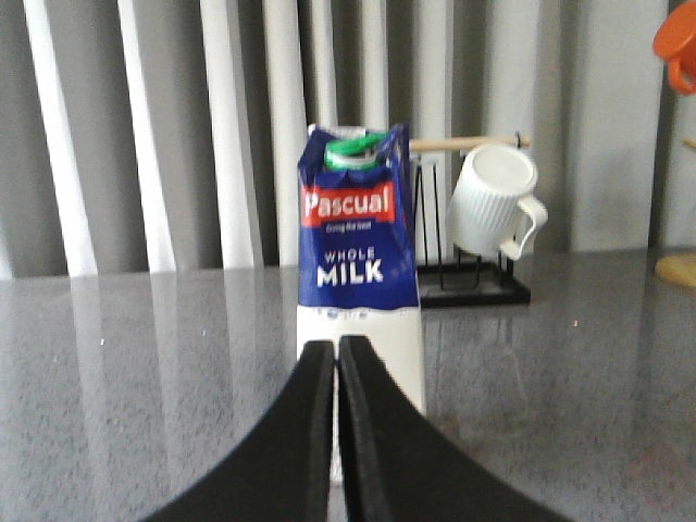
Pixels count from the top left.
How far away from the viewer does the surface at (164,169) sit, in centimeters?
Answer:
73.7cm
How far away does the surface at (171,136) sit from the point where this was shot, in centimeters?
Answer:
73.7cm
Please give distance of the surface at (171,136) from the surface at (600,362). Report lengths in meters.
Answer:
0.591m
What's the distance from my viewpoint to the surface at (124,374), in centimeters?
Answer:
46.2cm
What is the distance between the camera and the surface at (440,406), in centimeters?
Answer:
39.3cm
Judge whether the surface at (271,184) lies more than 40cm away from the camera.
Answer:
yep
